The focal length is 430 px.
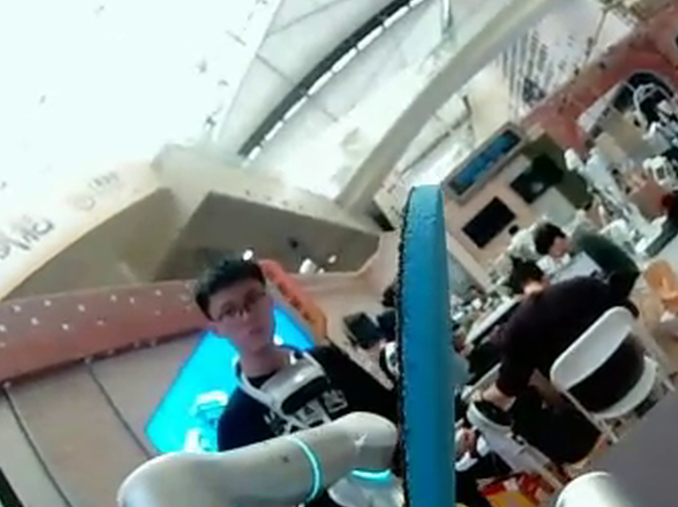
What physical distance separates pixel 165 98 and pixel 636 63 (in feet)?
21.486

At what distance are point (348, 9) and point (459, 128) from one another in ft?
9.669

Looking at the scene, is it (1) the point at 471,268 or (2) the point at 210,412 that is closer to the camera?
(2) the point at 210,412

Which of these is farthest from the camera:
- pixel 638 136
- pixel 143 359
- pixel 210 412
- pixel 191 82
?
pixel 191 82

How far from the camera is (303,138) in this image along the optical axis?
7.781m

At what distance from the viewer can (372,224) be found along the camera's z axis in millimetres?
7881

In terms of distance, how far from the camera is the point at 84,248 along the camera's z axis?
4.058m

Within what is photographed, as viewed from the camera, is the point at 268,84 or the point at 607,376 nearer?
the point at 607,376

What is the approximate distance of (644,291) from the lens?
91.87 inches

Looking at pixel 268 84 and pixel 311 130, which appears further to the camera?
pixel 311 130

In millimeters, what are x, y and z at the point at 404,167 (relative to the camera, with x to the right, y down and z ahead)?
(1156, -1619, 7803)

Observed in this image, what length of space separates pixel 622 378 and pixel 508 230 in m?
5.594

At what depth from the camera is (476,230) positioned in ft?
22.953

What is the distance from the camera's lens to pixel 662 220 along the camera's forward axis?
3740 millimetres

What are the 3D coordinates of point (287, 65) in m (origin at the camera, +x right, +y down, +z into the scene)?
(-0.961, -3.032, 6.428)

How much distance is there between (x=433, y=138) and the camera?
752.9 cm

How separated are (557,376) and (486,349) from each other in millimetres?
1338

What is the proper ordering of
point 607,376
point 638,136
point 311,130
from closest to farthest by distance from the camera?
point 607,376 < point 638,136 < point 311,130

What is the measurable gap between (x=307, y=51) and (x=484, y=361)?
5723mm

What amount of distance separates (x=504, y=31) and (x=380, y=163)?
125.45 inches

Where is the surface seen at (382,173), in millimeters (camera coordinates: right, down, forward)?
(737, -1458, 7658)

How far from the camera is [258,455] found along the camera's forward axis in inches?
18.58

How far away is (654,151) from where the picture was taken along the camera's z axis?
409.4 cm
